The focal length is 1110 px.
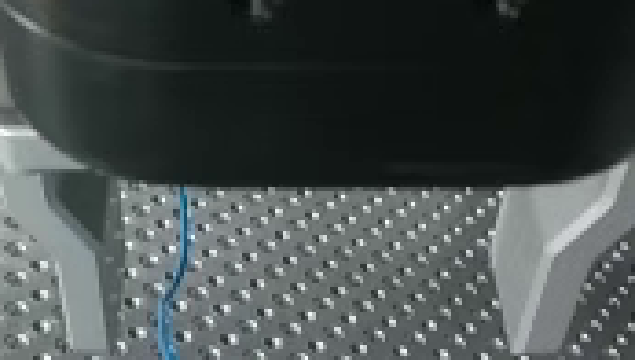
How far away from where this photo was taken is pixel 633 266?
24.14 inches

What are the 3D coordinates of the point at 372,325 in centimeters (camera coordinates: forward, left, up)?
(50.7, -2.5, -6.6)

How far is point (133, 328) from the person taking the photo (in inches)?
18.13

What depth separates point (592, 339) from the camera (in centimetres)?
54.5

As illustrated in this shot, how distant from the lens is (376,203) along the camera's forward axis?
0.59 meters

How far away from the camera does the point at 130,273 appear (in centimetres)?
49.3

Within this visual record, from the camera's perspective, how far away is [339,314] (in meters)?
0.51

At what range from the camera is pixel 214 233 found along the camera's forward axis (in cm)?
53.4

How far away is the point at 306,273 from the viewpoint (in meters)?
0.53

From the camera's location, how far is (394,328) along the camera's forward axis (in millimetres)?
509
